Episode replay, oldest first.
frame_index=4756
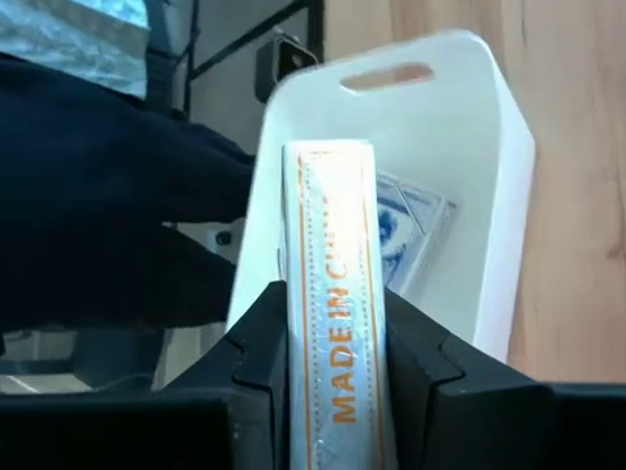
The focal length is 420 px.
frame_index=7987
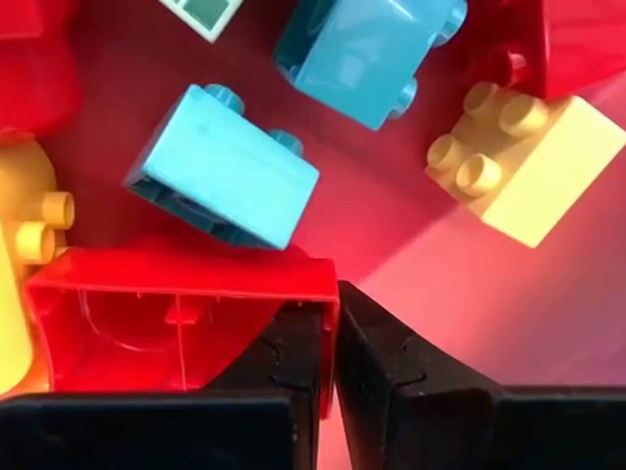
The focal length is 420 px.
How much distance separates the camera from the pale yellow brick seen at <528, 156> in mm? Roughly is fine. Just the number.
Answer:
94
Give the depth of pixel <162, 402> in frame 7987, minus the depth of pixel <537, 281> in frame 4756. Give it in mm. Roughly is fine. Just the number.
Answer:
-186
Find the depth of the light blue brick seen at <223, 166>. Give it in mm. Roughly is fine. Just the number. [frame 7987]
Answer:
79
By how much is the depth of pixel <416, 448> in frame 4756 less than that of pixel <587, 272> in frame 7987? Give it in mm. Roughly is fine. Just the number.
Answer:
91
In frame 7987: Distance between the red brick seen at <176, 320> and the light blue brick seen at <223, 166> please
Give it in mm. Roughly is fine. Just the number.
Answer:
33
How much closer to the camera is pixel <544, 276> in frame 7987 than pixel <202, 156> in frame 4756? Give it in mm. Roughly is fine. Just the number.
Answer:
700
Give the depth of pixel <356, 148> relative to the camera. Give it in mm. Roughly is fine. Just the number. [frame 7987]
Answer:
118
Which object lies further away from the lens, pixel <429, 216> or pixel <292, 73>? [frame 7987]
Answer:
pixel <429, 216>
